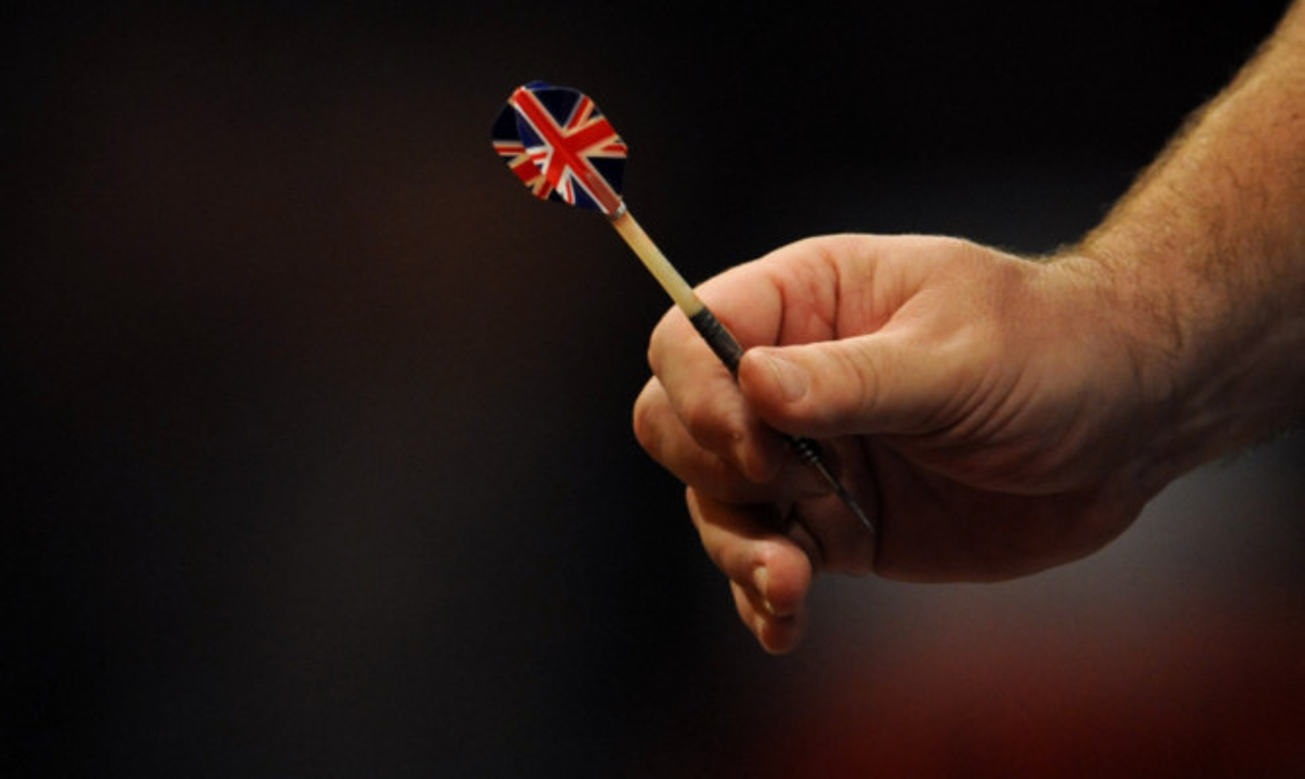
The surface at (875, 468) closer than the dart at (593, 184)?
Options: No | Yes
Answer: No
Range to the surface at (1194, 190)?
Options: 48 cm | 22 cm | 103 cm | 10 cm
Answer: 48 cm
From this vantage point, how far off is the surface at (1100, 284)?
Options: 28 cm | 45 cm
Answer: 45 cm
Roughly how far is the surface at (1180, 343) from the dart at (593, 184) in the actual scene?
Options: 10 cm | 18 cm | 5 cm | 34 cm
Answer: 18 cm
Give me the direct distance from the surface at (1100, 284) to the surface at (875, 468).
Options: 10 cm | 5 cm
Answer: 10 cm
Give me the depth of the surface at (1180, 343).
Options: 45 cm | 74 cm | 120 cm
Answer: 45 cm
